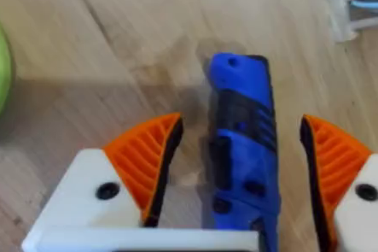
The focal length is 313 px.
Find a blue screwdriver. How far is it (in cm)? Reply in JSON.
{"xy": [240, 137], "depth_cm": 20.2}
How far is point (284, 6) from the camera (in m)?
0.27
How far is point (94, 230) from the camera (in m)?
0.13
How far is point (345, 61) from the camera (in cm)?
32.0
